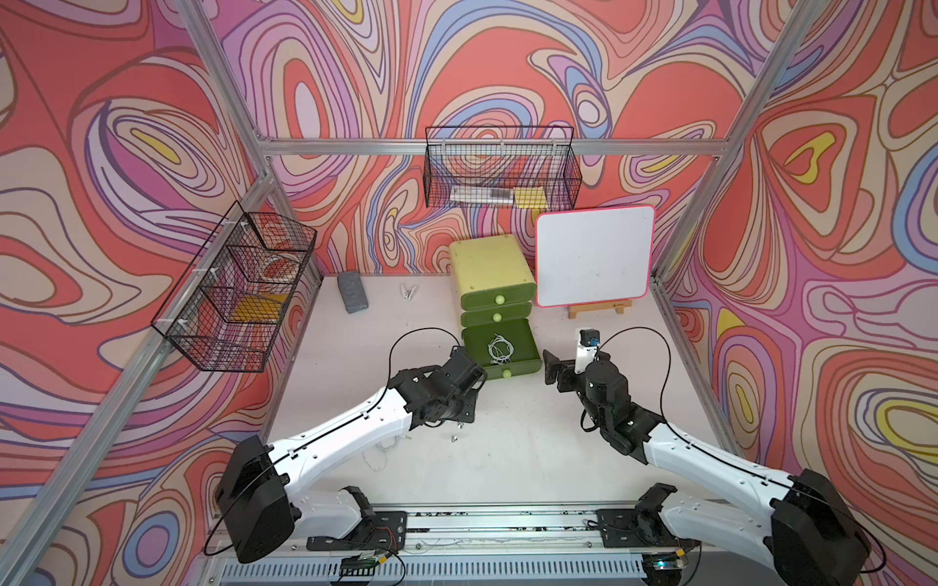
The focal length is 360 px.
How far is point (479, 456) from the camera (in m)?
0.847
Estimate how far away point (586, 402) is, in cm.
68.3
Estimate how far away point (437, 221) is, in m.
1.105
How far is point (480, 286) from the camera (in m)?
0.888
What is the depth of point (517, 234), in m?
1.149
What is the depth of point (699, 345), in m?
1.058
